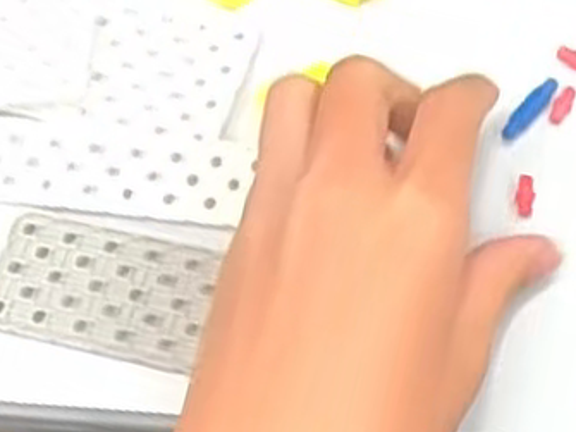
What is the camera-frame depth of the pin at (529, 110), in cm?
36.2
